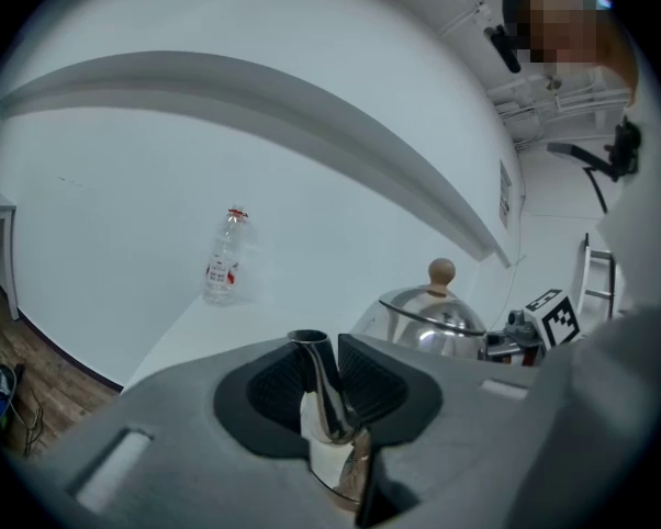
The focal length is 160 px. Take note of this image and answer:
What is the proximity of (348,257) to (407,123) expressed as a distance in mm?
587

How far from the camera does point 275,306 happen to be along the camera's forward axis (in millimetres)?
570

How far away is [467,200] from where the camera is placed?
2.324 ft

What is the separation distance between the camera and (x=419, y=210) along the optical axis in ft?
2.51

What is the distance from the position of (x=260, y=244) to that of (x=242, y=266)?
0.10 meters

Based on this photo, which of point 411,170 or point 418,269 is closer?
point 411,170

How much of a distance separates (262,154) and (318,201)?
25.0 cm

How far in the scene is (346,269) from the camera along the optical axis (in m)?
0.66

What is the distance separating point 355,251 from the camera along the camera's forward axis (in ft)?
2.15

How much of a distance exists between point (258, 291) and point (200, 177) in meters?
0.42

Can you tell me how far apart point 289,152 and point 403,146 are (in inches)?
16.73

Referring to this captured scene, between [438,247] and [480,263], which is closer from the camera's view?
[438,247]

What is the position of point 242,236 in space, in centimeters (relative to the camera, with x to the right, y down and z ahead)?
(-28.2, -8.9, 48.5)

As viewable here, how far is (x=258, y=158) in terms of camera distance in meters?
0.46

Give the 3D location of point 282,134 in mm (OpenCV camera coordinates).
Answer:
(-162, -447, 465)

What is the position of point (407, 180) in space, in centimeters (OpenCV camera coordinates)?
(37.3, -40.1, 70.2)

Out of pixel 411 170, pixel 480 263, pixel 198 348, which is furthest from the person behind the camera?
pixel 480 263

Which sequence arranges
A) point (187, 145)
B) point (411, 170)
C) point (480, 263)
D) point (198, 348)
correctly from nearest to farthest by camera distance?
point (198, 348) < point (187, 145) < point (411, 170) < point (480, 263)

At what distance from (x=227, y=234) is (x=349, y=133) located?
0.57m

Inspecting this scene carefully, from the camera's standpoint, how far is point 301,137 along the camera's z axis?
491mm

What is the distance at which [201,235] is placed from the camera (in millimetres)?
433

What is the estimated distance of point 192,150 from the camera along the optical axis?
1.198ft

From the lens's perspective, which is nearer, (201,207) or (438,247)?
(201,207)
